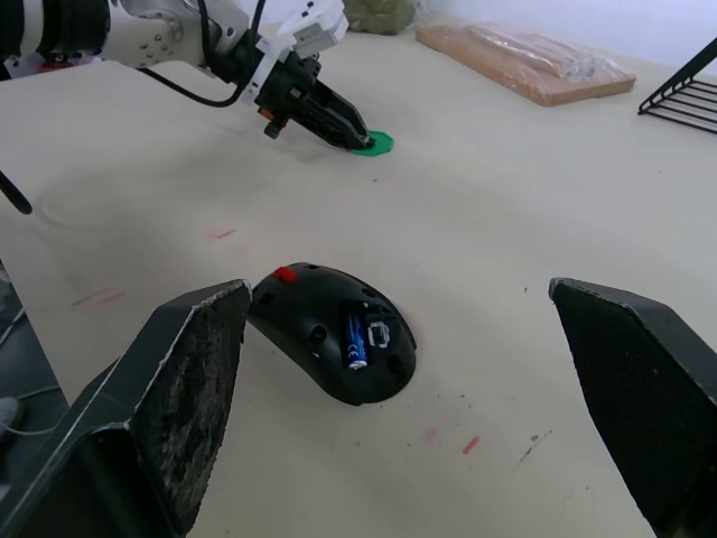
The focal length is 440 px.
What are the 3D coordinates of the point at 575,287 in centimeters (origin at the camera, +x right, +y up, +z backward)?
(4.5, -0.4, -8.9)

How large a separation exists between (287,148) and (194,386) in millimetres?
378

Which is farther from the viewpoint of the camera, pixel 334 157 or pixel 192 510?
pixel 334 157

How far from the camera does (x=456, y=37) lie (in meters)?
0.641

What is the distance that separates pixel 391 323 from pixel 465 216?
0.138 meters

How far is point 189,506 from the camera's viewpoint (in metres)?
0.069

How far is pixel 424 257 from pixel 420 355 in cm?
8.2

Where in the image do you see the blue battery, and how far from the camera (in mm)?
(354, 339), 221 mm

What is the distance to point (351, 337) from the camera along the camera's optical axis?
0.221 meters

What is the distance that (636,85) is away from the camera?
53.2 centimetres

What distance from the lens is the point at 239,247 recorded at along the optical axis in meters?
0.313

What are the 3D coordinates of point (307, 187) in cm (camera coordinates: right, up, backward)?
(-4.2, 6.6, -37.1)

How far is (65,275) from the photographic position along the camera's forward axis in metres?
0.295

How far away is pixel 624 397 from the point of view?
75 millimetres

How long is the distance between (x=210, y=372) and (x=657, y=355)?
0.241ft

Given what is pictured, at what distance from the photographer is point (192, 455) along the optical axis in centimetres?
7.0

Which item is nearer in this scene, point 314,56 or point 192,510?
point 192,510
